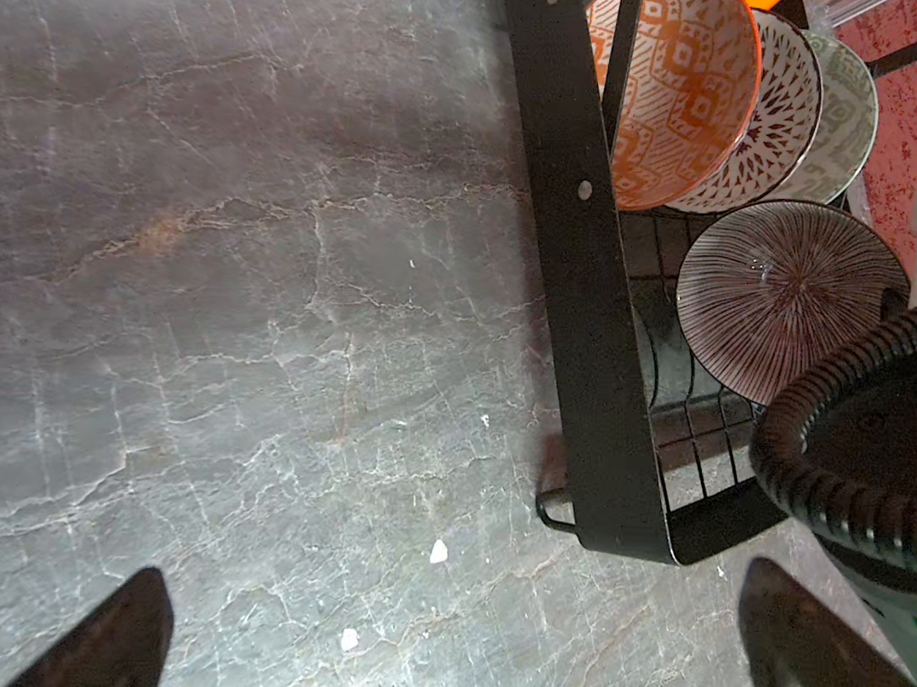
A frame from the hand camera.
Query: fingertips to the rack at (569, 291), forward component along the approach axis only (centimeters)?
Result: 17.7 centimeters.
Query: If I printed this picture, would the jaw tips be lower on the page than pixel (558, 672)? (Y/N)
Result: N.
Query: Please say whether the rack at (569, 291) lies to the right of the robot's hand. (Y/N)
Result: Y.
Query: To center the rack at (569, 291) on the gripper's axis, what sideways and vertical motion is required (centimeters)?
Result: 5.7 centimeters to the right, 4.4 centimeters down.
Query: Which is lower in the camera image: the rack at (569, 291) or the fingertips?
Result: The fingertips.
